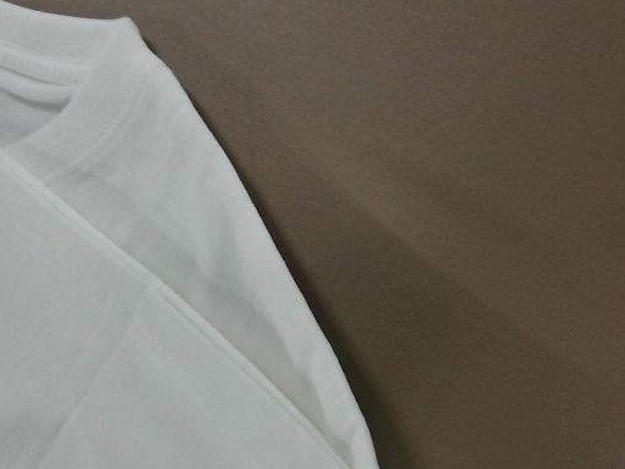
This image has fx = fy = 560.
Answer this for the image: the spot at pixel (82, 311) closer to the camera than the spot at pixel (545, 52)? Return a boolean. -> false
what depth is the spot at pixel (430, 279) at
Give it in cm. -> 19.3cm
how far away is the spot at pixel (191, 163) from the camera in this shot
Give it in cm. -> 21.4cm
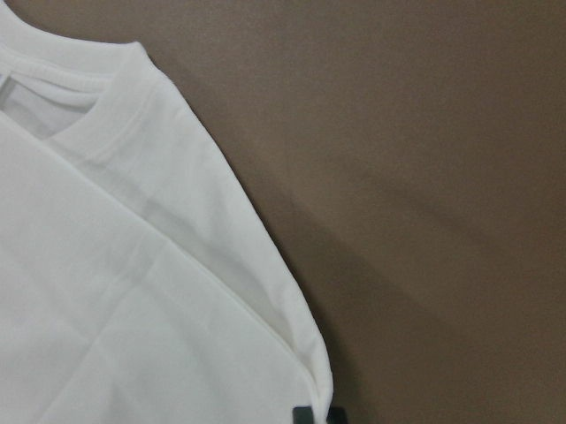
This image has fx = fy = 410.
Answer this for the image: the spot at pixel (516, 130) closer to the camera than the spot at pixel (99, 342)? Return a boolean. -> true
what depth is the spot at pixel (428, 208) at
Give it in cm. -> 17.7cm
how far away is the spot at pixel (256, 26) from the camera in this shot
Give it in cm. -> 20.1cm
